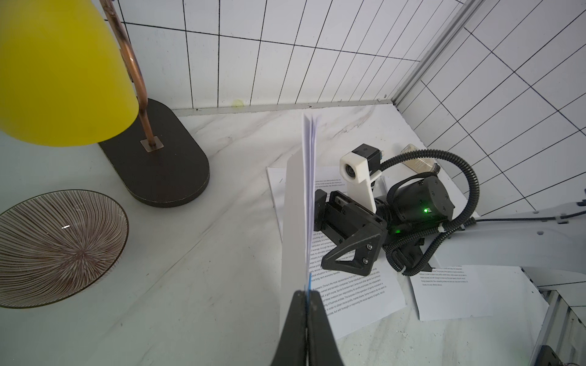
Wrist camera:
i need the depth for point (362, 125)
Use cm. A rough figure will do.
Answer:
63 cm
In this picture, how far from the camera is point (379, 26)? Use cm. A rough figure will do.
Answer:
50 cm
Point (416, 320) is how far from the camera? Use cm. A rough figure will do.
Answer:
37 cm
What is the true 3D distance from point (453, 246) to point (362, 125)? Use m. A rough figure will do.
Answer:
0.41 m
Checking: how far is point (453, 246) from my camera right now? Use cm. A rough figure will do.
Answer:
30 cm
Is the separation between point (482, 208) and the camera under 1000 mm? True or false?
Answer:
True
